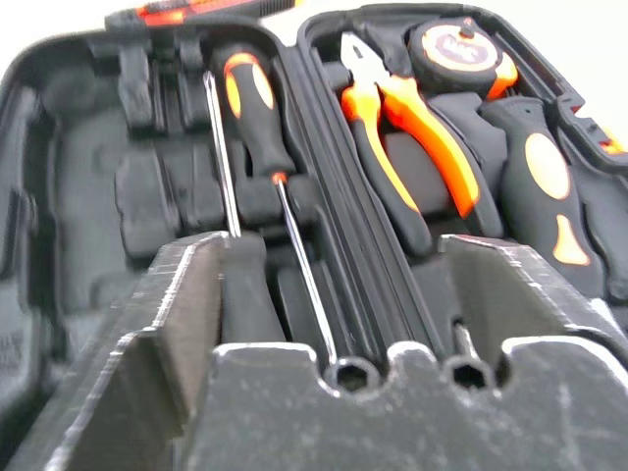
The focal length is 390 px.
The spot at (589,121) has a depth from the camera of 8 in.
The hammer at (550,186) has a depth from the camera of 7 in.
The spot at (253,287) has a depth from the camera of 6 in.
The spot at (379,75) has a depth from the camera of 9 in.
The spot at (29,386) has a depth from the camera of 5 in.
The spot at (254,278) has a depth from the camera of 6 in.
